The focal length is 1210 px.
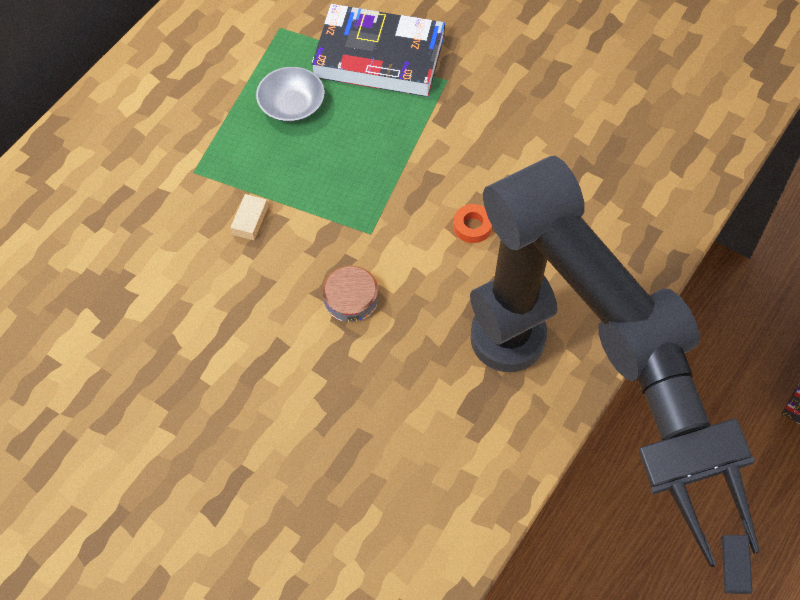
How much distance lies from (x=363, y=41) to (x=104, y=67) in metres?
0.455

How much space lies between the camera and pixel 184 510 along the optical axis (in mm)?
1715

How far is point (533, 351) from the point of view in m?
1.794

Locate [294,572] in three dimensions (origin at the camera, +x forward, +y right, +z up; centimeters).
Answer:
(167.1, -14.6, -37.7)

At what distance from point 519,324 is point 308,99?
0.612m

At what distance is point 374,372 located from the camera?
5.964 feet

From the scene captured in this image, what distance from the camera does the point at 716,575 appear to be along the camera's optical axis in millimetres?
2580

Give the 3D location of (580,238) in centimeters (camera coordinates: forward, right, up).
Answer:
(148.3, 22.2, 7.6)

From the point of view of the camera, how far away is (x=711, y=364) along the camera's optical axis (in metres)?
2.822

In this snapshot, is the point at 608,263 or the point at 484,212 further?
the point at 484,212

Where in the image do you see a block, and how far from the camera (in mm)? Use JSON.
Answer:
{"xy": [736, 564], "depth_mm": 1420}

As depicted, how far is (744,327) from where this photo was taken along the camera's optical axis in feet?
9.410

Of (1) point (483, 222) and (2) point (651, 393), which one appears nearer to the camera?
(2) point (651, 393)

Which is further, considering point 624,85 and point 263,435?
point 624,85

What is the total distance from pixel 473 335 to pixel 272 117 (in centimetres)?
52.9

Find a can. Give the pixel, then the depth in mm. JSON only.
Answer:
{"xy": [350, 293], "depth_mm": 1844}

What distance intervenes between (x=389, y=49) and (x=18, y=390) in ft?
2.742

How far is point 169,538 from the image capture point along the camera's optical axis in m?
1.695

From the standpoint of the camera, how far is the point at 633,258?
6.270ft
